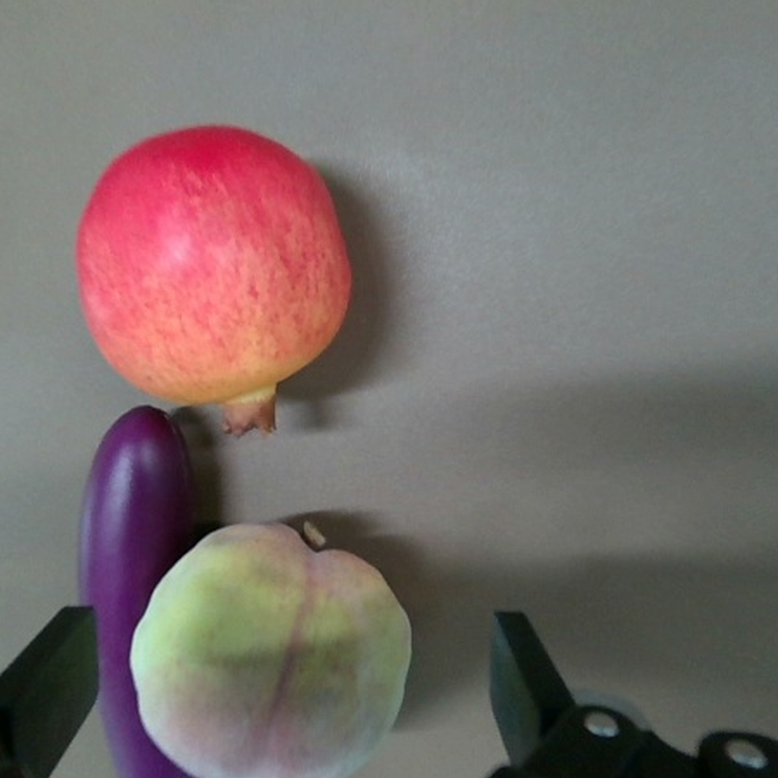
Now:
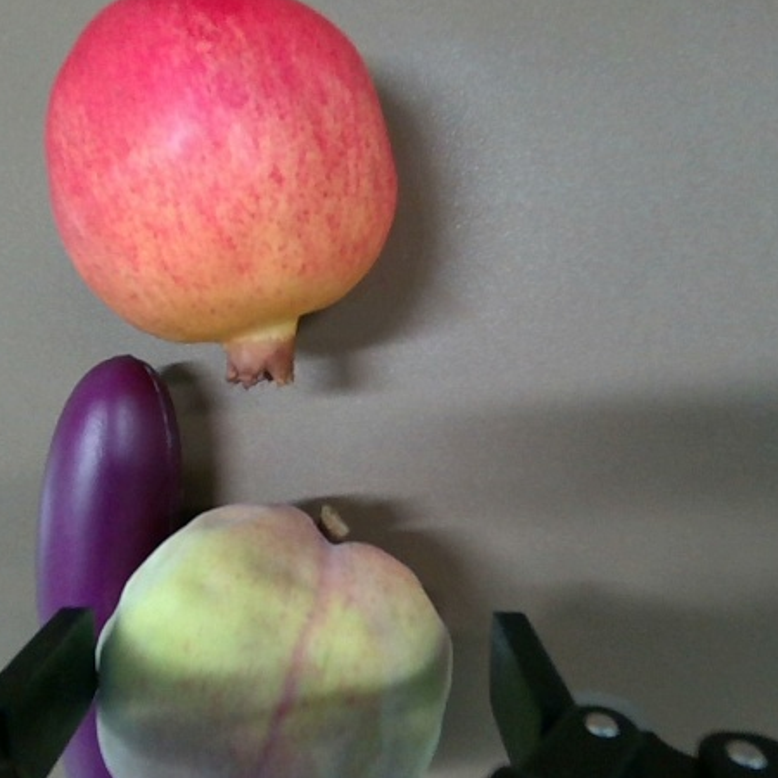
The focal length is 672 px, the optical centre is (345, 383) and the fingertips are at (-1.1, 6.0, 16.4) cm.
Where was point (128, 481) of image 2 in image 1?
[154, 508]
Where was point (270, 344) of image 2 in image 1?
[255, 404]
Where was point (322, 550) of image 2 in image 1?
[307, 557]
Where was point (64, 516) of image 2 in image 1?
[103, 539]
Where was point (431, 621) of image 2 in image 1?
[393, 606]
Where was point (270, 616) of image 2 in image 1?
[272, 608]
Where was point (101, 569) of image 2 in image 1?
[135, 578]
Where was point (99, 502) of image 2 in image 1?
[131, 526]
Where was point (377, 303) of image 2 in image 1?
[342, 359]
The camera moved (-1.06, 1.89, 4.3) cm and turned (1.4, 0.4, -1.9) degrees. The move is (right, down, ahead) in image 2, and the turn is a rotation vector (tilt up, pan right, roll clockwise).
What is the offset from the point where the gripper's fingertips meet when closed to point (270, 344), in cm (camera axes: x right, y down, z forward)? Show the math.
In image 1: (255, 404)
Lens distortion: small
Corrected for the turn = (255, 404) rotated by (-1.4, -0.4, 1.9) degrees = (249, 417)
Shift in y = 417 - 344 = 73 px
Pixels from centre = 417 - 383 = 34 px
Depth = (focal length × move down - pixels from centre × move ahead) / shift = (672 × 1.89 - 34 × 4.3) / 73 = (1270.08 - 146.2) / 73 = 1123.88 / 73 = 15.4 cm
Right of the camera = (x - centre x) × depth / focal length = (270 - 345) × 15.4 / 672 = -1.7 cm
Down from the camera = (y - centre y) × depth / focal length = (344 - 383) × 15.4 / 672 = -0.9 cm
Offset = (right, down, depth) - fingertips = (-1.7, -0.9, 15.4) - (-1.1, 6.0, 16.4) = (-0.6, -6.9, -1.0) cm
Would closing now pinch that exact spot? no
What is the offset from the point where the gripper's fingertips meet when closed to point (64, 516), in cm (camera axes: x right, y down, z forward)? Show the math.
In image 1: (103, 539)
Lens distortion: small, but the point shifts too little to triangulate reliably
Depth ≈ 16.8 cm
Right of the camera = (x - centre x) × depth / focal length = (64 - 345) × 16.8 / 672 = -7.0 cm
Down from the camera = (y - centre y) × depth / focal length = (516 - 383) × 16.8 / 672 = 3.3 cm
Offset = (right, down, depth) - fingertips = (-7.0, 3.3, 16.8) - (-1.1, 6.0, 16.4) = (-5.9, -2.7, 0.4) cm
Would closing now pinch that exact spot? no
